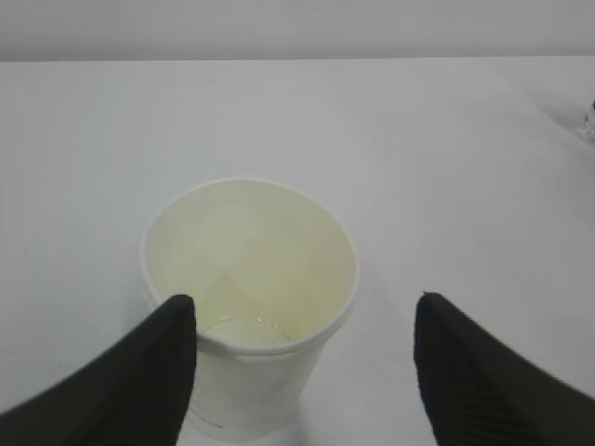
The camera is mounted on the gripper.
The direct distance between pixel (538, 126) and the paper cup @ (249, 307) works out to 34.0 cm.
Judging by eye, the paper cup @ (249, 307) is 21.3 cm from the camera.
From the lens, pixel (538, 126) is about 42.0 cm away.
Looking at pixel (403, 378) and pixel (272, 231), what sits nearer the lens is pixel (272, 231).
